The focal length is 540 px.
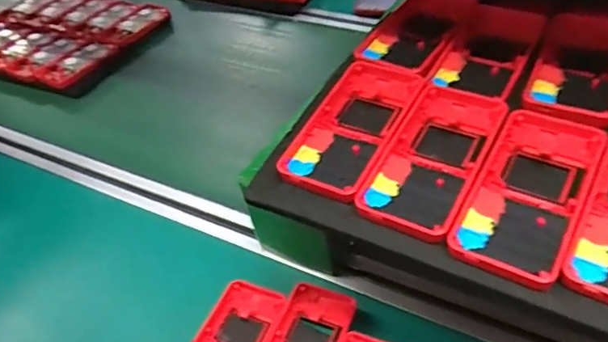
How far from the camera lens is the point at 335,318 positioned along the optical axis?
1.634ft

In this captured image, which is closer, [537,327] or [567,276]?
[567,276]

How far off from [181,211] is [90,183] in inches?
5.65

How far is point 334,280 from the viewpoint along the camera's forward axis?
543 millimetres

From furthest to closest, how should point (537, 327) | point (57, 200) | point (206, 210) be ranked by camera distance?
point (57, 200) → point (206, 210) → point (537, 327)

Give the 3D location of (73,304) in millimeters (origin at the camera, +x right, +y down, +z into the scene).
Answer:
(-277, 160, 663)

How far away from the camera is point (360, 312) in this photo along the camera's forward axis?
51.6 centimetres

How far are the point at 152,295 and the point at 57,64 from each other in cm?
48.6

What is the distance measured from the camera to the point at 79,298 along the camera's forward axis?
0.662m

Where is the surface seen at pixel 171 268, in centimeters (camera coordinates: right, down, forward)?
(-15.0, 11.0, 62.1)

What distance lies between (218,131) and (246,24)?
0.911ft

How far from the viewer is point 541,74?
407mm

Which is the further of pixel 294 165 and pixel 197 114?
pixel 197 114

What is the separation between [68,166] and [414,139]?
20.59 inches

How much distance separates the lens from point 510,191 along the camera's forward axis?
338 mm

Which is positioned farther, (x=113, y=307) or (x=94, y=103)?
(x=94, y=103)

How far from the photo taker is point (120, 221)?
2.152 feet

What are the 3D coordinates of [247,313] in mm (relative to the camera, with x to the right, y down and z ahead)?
(-53, 134, 513)

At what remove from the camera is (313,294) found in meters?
0.514

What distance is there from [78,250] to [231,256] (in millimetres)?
212

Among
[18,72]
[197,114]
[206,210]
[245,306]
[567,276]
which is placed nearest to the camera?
[567,276]

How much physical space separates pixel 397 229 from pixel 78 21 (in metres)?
0.946

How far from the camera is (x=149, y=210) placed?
65.3 centimetres
